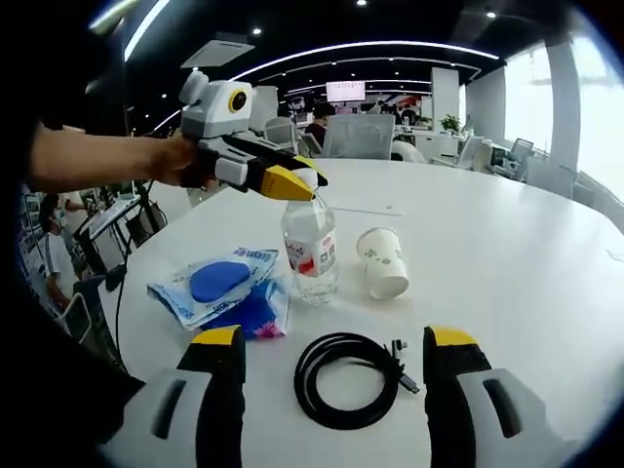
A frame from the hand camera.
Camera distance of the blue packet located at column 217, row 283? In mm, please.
264 mm

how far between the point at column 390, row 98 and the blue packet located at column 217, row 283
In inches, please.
243.3 in

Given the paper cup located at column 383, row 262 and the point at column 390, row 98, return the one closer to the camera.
the paper cup located at column 383, row 262

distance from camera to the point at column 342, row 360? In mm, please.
207 mm

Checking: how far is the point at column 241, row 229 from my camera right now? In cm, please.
49.0 cm

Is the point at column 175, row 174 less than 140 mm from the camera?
no

